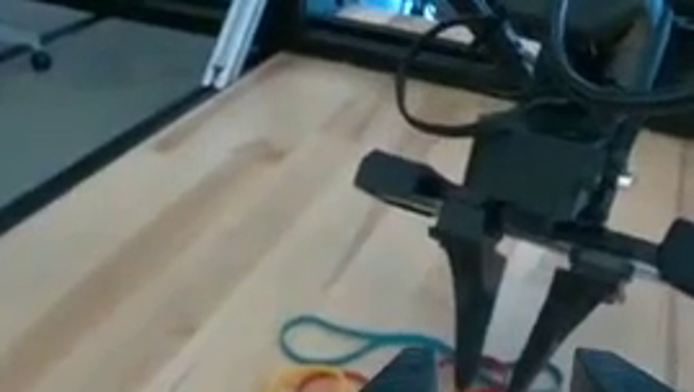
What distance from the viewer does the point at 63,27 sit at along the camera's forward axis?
3432mm

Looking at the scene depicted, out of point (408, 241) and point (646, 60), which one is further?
point (408, 241)

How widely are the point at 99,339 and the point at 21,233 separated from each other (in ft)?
0.372

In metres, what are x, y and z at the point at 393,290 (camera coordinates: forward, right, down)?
(0.474, 0.027, 0.053)

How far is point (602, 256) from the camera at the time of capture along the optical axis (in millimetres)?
356

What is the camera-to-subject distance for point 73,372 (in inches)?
15.74

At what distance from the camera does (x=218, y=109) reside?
677 mm

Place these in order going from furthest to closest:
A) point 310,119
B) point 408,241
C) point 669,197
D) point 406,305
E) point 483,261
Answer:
point 310,119, point 669,197, point 408,241, point 406,305, point 483,261

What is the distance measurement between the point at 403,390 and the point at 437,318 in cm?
36.7

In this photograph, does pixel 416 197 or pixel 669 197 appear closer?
pixel 416 197

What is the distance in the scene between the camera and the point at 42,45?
3216mm

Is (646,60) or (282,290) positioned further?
(282,290)

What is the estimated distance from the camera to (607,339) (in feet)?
1.449

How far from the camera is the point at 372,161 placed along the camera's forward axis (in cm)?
41.1

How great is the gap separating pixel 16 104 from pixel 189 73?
2.256 metres

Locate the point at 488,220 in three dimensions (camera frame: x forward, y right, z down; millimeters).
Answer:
(378, 65, 11)

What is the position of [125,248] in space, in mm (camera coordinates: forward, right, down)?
(495, -125, 31)

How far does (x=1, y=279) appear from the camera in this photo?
0.460m

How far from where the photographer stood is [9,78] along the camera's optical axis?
2977mm

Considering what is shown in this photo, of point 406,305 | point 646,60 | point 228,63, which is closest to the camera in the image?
point 646,60

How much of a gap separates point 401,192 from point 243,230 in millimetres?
151

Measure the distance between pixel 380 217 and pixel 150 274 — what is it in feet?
0.492

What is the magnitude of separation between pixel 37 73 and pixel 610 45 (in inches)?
116.12
